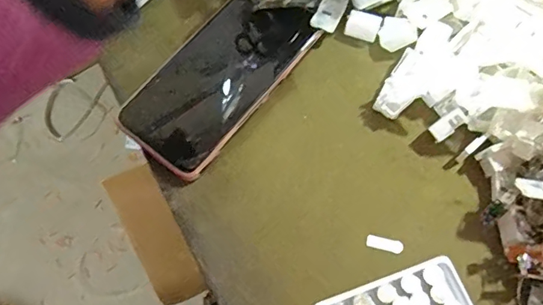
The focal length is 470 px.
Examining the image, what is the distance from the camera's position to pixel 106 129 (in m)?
1.147

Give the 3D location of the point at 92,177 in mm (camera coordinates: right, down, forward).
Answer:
(-421, 59, 1105)

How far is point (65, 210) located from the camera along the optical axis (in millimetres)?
1080

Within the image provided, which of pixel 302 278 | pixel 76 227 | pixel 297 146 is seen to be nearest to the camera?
pixel 302 278

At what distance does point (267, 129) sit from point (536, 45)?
194 millimetres

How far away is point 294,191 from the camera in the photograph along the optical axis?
1.093 ft

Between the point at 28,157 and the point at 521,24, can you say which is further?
the point at 28,157

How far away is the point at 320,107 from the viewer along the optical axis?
14.10 inches

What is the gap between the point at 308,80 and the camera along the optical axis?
0.367 m

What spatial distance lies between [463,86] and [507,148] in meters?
0.053

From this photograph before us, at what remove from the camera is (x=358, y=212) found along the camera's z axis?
32.8cm

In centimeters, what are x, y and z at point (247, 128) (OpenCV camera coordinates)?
(-1.8, -1.8, 35.0)

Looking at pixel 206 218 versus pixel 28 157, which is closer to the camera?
pixel 206 218

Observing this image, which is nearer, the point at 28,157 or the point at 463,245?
the point at 463,245

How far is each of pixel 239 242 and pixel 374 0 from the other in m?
0.213

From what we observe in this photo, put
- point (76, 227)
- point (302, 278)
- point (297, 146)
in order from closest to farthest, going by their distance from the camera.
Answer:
point (302, 278), point (297, 146), point (76, 227)

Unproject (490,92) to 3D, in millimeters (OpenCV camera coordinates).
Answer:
(152, -42, 332)

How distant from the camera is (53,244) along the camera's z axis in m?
1.049

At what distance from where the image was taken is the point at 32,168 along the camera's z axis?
110.9cm

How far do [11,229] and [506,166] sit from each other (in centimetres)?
106.8

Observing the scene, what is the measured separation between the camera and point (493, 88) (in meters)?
0.331

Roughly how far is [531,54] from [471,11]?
0.052 meters

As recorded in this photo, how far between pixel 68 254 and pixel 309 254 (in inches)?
34.60
